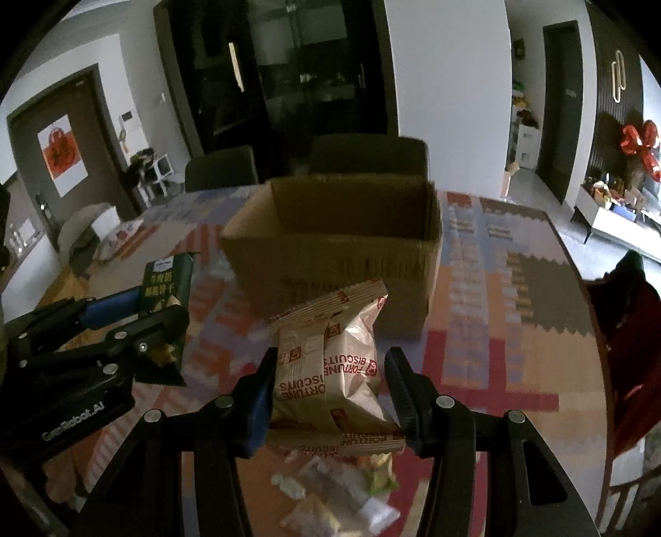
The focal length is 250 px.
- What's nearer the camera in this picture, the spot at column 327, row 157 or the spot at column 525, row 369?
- The spot at column 525, row 369
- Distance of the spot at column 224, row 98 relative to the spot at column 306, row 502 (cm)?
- 210.0 cm
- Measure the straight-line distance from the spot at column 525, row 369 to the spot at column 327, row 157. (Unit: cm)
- 73.6 cm
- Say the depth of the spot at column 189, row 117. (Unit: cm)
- 141.2 cm
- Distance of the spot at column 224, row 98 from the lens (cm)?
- 135.5 cm
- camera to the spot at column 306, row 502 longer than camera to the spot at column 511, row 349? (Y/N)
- N
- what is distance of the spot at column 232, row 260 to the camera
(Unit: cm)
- 27.7 cm
